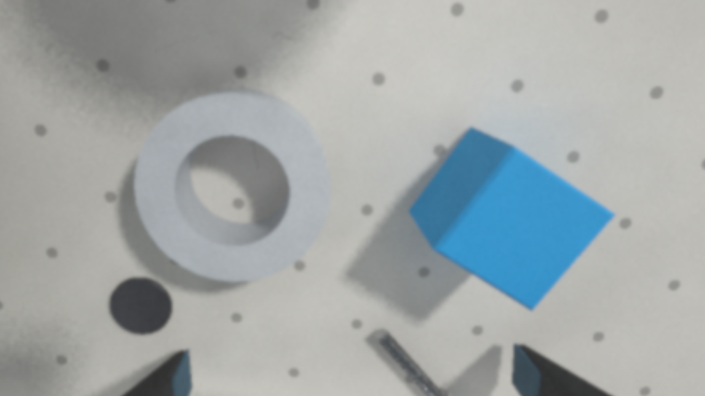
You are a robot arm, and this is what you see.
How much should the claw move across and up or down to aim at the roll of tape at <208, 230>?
Left 0.044 m / up 0.051 m
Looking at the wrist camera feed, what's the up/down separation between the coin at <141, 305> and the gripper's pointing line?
Up 0.020 m
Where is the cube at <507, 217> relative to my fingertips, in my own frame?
Right 0.035 m / up 0.061 m / back 0.030 m
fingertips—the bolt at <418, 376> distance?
Approx. 0.023 m
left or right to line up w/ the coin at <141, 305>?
Left
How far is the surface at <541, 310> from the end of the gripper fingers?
Approx. 0.067 m
